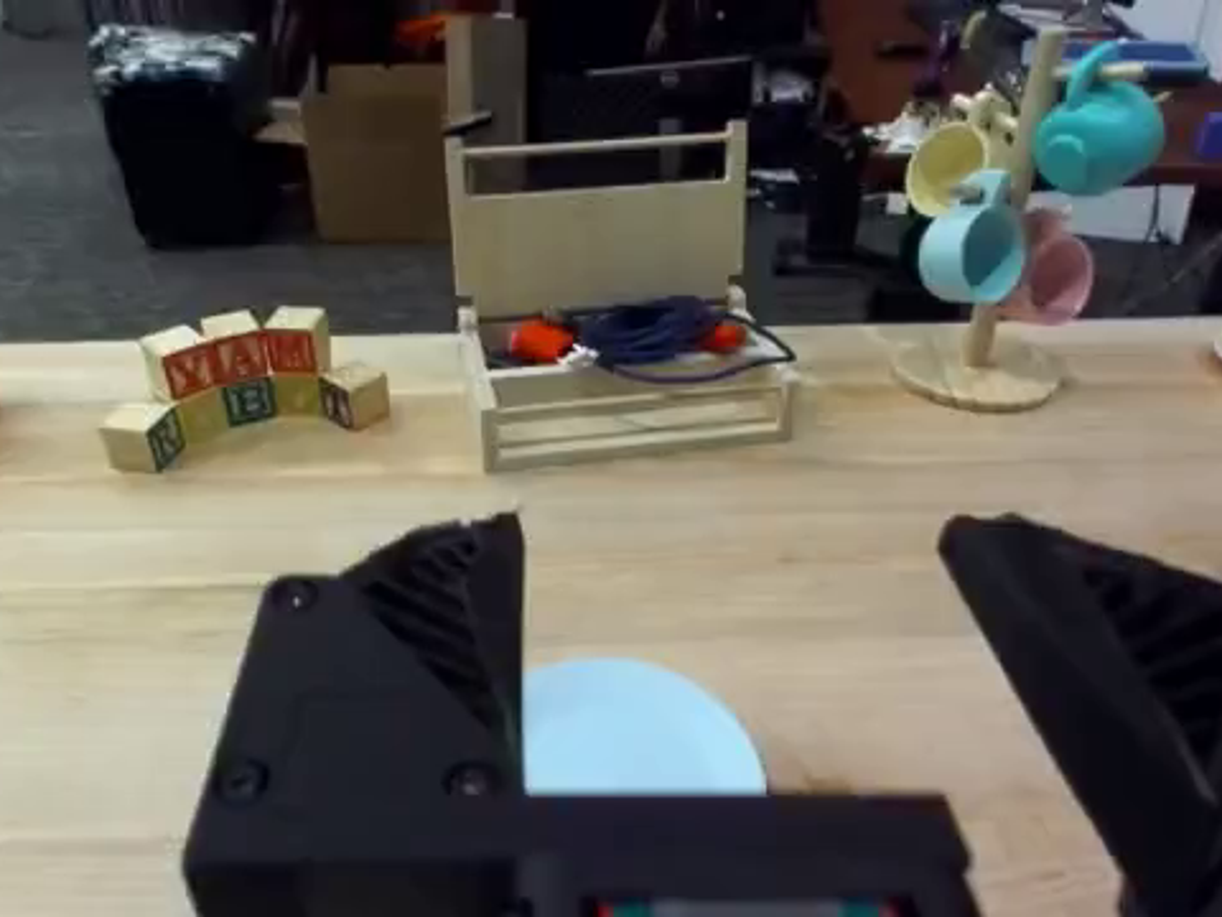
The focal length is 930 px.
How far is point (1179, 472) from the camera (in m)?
0.512
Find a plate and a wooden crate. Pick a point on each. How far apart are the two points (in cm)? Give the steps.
Plate: at (630, 734), depth ≈ 36.6 cm
Wooden crate: at (574, 245), depth ≈ 57.5 cm
Offset in the image plane ≈ 24.3 cm
Depth offset = 57.5 − 36.6 = 20.9 cm
Total distance = √(offset in the image plane² + depth offset²) = √(24.3² + 20.9²) = 32.1 cm
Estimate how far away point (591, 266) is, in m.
0.583
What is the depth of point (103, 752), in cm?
36.8
